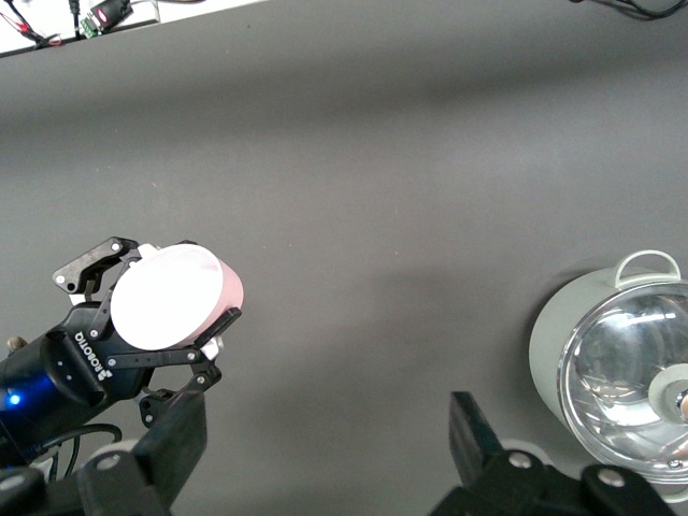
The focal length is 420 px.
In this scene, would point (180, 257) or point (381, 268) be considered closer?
point (180, 257)

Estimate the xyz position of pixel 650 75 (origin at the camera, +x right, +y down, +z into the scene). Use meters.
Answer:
(0.419, -0.254, 0.568)

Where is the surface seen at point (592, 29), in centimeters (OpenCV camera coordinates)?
(34.2, -32.0, 57.3)

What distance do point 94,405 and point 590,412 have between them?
57.2 cm

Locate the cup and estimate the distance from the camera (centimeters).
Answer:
[173, 306], 31.4 centimeters

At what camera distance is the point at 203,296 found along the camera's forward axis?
0.317 meters

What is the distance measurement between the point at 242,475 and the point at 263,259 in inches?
14.34

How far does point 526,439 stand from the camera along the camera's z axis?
24.70 inches

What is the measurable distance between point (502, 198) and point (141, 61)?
23.62 inches

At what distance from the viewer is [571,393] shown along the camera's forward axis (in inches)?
20.23

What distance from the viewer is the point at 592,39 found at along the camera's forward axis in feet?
1.882

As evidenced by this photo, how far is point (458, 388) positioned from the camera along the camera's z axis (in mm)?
633

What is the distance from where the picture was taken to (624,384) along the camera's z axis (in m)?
0.569

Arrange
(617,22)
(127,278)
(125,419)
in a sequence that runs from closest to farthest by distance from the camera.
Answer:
(127,278), (617,22), (125,419)

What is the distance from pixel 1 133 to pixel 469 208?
78.0cm

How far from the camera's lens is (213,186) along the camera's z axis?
0.657 metres

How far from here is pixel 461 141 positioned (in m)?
0.605

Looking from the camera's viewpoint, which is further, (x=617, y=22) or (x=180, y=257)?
(x=617, y=22)
